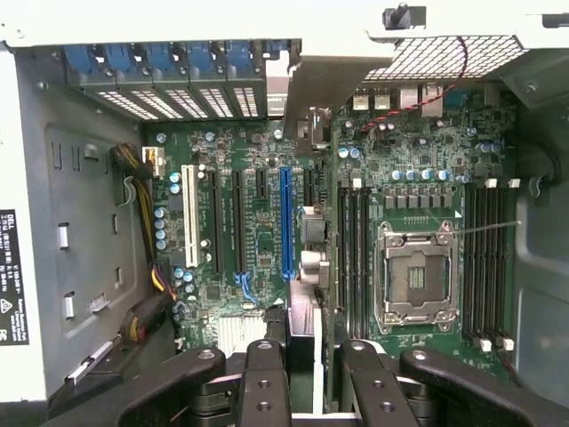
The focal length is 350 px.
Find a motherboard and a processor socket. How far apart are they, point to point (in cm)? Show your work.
Motherboard: pixel (402, 200), depth ≈ 30.6 cm
Processor socket: pixel (415, 279), depth ≈ 31.3 cm
Offset across the image ≈ 7.2 cm
Depth offset = 31.3 - 30.6 = 0.7 cm
Total distance = √(offset across the image² + depth offset²) = √(7.2² + 0.7²) = 7.2 cm
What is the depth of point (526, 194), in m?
0.303
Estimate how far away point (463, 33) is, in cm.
15.4
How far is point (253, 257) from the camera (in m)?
0.309
